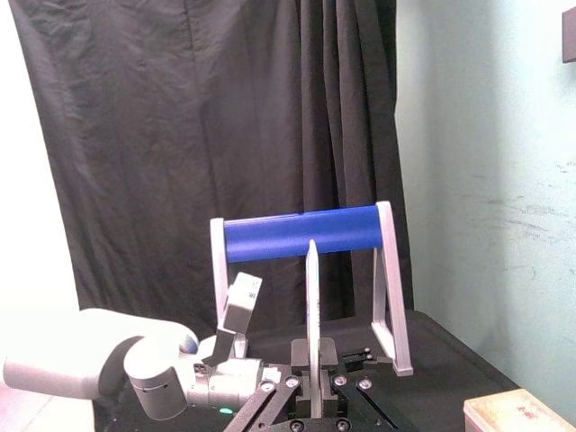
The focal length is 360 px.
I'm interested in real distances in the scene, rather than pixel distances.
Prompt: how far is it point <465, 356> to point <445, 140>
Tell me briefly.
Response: 27.6 inches or so.

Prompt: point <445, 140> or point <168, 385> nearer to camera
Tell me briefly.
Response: Point <168, 385>, it seems.

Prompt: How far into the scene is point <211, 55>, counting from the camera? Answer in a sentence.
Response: It's roughly 47.9 inches from the lens.

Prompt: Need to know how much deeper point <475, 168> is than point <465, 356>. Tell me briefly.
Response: 14.0 inches farther.

